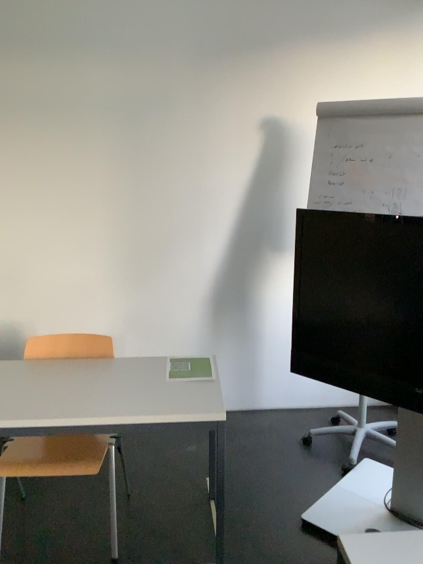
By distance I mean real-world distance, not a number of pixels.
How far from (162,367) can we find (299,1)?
7.30ft

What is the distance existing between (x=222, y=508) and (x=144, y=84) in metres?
2.27

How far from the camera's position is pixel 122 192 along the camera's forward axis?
317 cm

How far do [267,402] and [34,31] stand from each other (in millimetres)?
2638

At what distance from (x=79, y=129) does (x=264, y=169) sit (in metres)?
1.12

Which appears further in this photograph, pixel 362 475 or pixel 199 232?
pixel 199 232

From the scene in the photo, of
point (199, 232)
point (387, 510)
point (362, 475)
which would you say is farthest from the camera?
point (199, 232)

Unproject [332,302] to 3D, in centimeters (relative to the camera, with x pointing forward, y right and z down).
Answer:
(251, 57, 10)

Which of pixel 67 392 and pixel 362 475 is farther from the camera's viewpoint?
pixel 362 475

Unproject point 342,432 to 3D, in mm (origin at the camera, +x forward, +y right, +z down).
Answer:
(3152, 770, 885)

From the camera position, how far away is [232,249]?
3.32 m

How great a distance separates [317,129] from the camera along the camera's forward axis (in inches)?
116

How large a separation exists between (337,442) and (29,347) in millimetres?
1784

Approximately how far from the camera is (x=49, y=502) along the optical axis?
2.57m

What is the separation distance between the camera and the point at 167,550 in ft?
7.50

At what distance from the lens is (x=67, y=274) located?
128 inches

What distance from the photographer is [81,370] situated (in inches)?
92.4

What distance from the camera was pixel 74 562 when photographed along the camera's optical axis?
7.31 feet

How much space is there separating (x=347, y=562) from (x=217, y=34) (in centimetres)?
275

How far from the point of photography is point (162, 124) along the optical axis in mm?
3111

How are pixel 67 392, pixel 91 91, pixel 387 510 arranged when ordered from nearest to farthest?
pixel 67 392 < pixel 387 510 < pixel 91 91

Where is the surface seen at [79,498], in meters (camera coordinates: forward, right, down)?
(2.61, -0.64, 1.04)

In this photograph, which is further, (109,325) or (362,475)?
(109,325)
